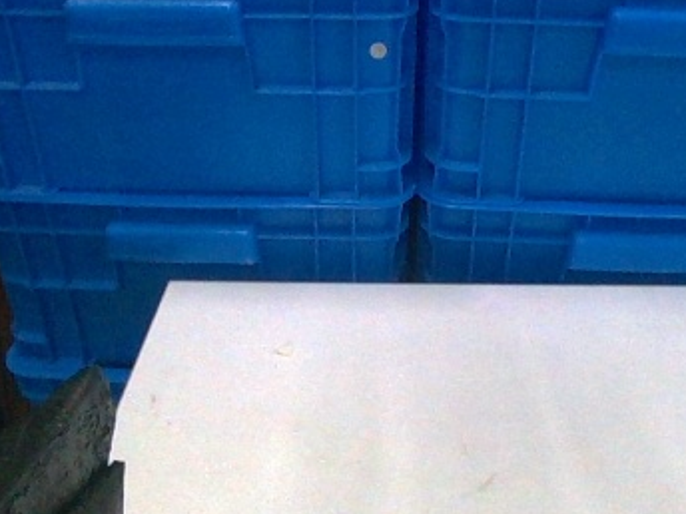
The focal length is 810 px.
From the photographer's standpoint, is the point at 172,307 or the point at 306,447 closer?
the point at 306,447

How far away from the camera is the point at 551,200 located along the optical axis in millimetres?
540

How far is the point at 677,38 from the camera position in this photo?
0.46 meters

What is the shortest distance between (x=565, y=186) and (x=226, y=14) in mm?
246

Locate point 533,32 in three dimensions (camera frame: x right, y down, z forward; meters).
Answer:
(0.114, -0.135, 0.473)

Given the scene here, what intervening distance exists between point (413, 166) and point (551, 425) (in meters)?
0.20

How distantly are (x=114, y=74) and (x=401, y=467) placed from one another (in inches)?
11.38

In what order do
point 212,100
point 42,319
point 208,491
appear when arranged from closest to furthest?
point 208,491, point 212,100, point 42,319

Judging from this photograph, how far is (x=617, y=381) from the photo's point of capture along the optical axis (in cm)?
47.4

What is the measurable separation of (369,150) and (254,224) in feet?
0.31

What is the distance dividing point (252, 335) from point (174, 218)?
4.06 inches

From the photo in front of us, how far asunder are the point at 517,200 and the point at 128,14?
0.27 meters

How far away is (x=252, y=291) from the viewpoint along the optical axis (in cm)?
54.9

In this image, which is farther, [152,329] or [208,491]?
[152,329]

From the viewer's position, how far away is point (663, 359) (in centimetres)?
48.8

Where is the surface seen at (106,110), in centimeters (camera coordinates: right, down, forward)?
(-14.8, -9.3, 51.2)

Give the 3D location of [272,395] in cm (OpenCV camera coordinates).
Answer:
(-4.0, 7.9, 47.1)

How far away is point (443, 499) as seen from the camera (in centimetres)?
40.5

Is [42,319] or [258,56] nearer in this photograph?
[258,56]

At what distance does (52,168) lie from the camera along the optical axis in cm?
53.9

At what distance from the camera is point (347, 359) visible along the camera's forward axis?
0.49 m

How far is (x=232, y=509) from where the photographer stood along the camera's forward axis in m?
0.40

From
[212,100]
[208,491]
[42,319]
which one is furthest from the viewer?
[42,319]
